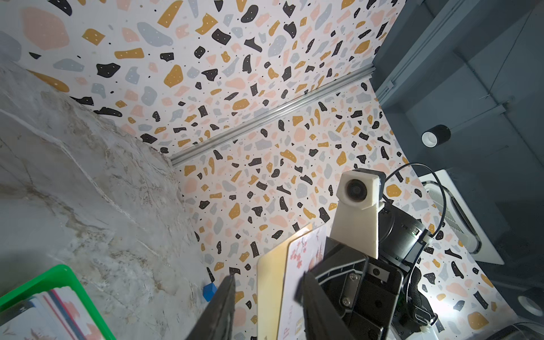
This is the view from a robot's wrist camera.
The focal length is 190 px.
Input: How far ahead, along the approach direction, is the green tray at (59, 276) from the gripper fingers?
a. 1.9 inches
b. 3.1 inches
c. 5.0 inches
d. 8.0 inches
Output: b.
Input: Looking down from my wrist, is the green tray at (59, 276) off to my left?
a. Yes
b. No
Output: a.
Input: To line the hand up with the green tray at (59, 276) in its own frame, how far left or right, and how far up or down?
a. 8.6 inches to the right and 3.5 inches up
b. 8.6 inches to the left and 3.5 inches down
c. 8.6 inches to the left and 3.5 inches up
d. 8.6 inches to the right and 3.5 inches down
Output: b.
